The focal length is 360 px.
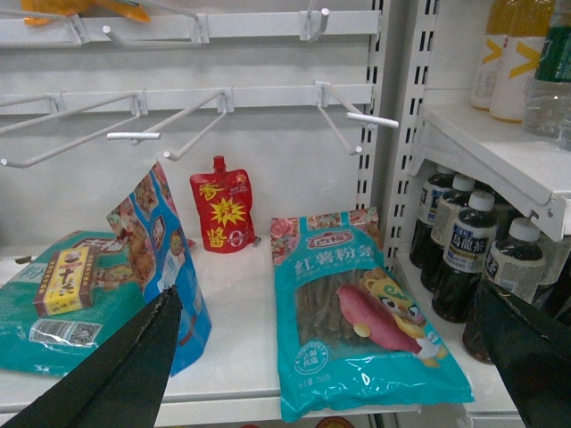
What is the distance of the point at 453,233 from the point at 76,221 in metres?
0.658

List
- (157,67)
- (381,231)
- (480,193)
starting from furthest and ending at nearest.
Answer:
(381,231) > (157,67) > (480,193)

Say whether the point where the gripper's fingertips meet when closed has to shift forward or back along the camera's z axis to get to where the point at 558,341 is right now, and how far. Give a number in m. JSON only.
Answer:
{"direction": "back", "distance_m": 0.026}

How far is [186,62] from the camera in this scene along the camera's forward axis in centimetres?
53.9

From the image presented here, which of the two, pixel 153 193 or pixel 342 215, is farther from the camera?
pixel 342 215

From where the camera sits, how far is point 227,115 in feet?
1.932

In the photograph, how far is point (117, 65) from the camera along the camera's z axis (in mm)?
535

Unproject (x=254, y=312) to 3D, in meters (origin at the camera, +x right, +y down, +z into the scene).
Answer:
(-0.055, 0.129, 0.517)

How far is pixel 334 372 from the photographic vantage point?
1.267ft

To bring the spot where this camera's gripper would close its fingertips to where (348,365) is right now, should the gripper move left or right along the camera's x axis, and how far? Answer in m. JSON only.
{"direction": "right", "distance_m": 0.052}

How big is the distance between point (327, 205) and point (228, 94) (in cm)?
27.2

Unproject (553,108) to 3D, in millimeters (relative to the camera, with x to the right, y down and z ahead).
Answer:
(294, -130, 401)

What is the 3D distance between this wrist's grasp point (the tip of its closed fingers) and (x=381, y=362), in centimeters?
33.0

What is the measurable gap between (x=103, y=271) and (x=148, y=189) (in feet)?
0.671

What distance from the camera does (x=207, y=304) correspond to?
53.4 centimetres

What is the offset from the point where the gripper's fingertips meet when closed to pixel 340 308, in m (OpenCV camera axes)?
(0.052, 0.087, 0.360)

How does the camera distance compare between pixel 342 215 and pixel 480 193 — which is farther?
pixel 342 215

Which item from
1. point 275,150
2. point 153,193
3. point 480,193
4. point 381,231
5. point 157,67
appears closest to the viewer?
point 153,193

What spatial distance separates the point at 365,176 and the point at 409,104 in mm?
145

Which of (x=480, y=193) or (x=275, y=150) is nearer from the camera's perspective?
(x=480, y=193)

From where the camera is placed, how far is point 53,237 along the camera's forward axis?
0.687 meters

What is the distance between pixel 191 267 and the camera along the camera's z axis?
46.9cm

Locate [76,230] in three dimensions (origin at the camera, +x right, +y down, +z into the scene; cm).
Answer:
(-41.3, 1.4, 68.2)

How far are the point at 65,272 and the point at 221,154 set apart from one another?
29.6 centimetres

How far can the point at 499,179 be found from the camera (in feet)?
1.195

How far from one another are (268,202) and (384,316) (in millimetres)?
317

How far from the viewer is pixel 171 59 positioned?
0.535m
